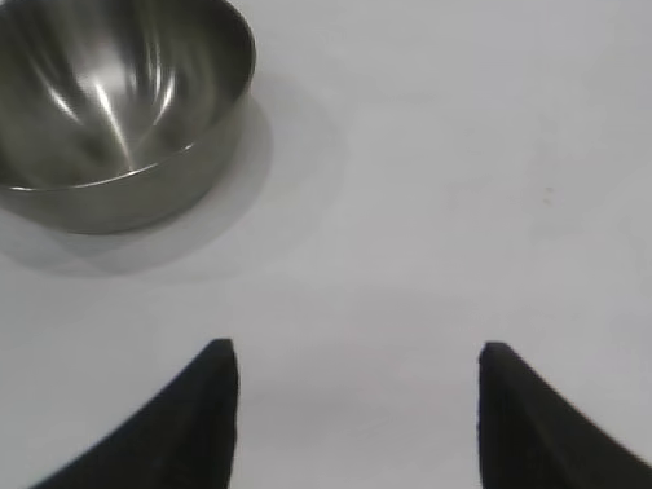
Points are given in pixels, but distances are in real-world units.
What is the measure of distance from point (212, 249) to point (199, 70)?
0.487 ft

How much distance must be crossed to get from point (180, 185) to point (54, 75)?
164 mm

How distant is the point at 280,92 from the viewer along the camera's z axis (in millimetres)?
524

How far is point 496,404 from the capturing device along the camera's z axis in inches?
4.26

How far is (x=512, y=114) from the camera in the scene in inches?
19.36

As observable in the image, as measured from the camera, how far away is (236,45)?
0.455m

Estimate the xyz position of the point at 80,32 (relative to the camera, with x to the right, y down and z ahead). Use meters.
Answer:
(-0.179, -0.155, 0.493)

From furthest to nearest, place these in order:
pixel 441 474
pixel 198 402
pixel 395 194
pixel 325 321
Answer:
pixel 395 194 > pixel 325 321 > pixel 441 474 > pixel 198 402

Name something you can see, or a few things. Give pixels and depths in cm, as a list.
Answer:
- rice container [98,101]: 50.3 cm

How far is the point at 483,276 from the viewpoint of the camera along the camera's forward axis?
40.0cm

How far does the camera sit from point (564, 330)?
1.224 feet

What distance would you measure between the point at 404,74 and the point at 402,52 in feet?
0.098

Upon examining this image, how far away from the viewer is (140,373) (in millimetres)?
375

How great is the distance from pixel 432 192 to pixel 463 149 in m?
0.049

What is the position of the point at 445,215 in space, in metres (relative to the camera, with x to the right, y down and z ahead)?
(0.079, -0.019, 0.433)

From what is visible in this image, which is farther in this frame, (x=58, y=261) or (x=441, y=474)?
(x=58, y=261)

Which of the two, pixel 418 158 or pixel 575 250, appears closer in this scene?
pixel 575 250

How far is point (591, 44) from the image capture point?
0.542m
